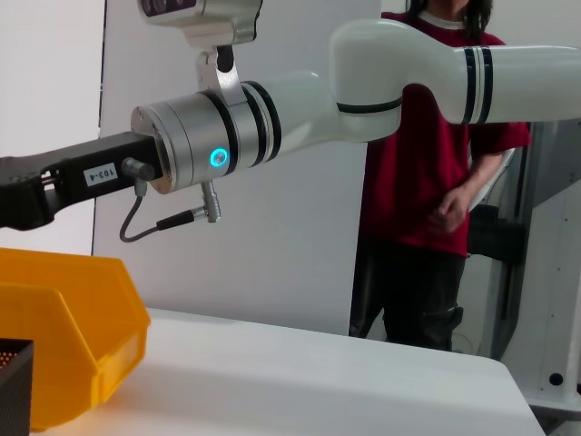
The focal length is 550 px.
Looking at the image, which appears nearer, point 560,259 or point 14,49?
point 14,49

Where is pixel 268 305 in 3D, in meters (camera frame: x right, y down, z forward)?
(-0.025, 0.130, 0.842)

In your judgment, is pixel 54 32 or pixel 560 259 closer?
pixel 54 32

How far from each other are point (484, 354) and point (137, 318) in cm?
188.1

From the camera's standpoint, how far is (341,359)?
68.4 cm

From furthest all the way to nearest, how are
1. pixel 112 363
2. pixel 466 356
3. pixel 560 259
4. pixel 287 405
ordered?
pixel 560 259, pixel 466 356, pixel 287 405, pixel 112 363

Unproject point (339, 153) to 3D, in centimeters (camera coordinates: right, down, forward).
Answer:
(8.2, -9.8, 81.2)

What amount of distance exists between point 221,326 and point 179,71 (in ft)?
1.25

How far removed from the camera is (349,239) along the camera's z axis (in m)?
0.82

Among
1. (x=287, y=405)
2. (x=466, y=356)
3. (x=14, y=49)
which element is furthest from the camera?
(x=466, y=356)

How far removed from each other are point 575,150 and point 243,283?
1529 millimetres

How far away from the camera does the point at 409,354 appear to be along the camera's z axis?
730mm

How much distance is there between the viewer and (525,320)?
1950mm

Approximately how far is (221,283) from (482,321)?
5.453ft

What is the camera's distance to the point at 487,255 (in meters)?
2.05

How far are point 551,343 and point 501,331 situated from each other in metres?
0.16

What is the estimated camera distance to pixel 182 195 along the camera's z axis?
841mm

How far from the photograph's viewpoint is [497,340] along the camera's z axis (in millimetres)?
2037

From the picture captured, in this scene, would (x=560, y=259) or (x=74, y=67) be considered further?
(x=560, y=259)

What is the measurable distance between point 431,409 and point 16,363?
0.40m

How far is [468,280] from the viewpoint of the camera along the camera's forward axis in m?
2.23

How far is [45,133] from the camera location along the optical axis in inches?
28.28

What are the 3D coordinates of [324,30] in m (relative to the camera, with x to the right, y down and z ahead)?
(0.058, -0.273, 0.800)
